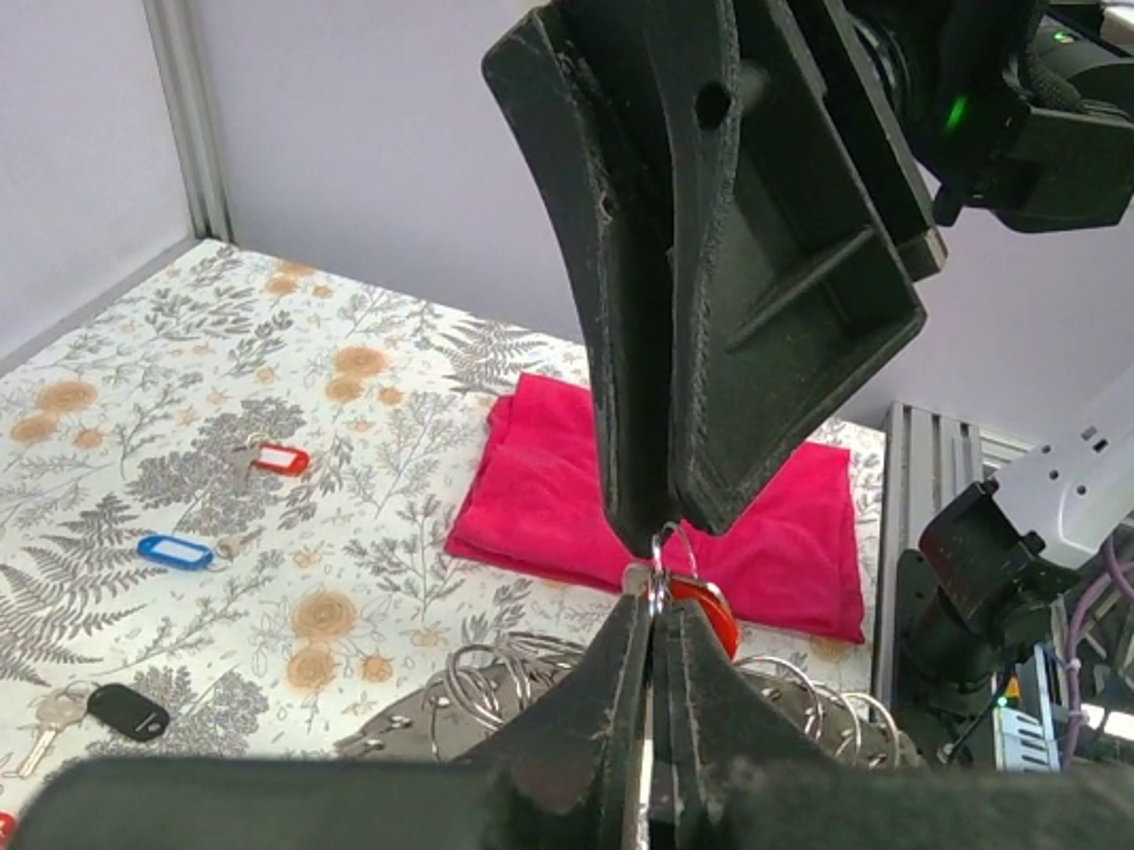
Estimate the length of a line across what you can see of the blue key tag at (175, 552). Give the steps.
Physical size ~ 4.9 cm
Edge pixels: (140, 543), (210, 562)
Apparent size = sqrt((210 - 140)**2 + (562 - 543)**2) = 73 px
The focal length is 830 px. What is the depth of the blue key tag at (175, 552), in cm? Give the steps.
Depth = focal length * physical size / apparent size = 830 * 4.9 / 73 = 55.7 cm
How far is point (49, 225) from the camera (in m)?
0.682
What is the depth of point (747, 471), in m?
0.153
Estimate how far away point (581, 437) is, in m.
0.681
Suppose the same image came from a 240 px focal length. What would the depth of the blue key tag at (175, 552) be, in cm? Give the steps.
Depth = focal length * physical size / apparent size = 240 * 4.9 / 73 = 16.1 cm
